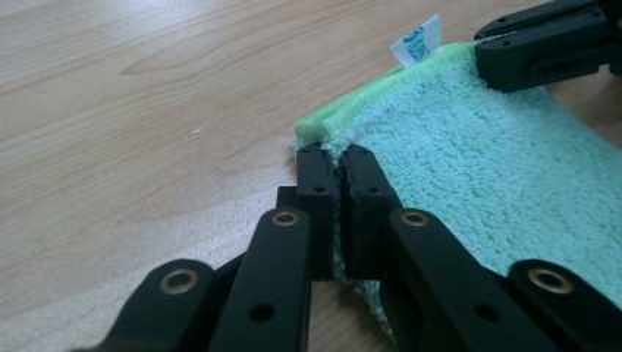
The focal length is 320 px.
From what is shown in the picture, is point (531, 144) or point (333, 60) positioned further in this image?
point (333, 60)

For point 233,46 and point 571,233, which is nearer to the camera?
point 571,233

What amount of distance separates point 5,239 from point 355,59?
141mm

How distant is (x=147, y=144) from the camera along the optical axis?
11.2 cm

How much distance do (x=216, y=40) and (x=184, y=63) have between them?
0.72 inches

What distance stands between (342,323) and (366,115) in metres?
0.068

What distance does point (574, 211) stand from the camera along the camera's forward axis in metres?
0.105

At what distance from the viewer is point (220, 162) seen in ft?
0.373

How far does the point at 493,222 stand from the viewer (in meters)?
0.101

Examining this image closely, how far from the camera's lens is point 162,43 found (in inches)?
5.15

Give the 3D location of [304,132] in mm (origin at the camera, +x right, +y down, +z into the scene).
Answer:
(-2, -14, 105)

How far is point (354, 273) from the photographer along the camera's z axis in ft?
0.272

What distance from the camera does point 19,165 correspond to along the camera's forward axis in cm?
10.3

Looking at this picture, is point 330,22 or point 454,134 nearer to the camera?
point 454,134

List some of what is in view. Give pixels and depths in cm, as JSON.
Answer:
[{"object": "towel", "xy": [470, 147], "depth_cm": 11.3}, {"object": "white label", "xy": [417, 40], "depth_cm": 12.2}]

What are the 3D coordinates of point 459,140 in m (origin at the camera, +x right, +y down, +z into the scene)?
(0.054, -0.013, 0.115)

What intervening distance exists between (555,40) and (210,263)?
0.480ft

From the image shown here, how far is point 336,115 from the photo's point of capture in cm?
10.3
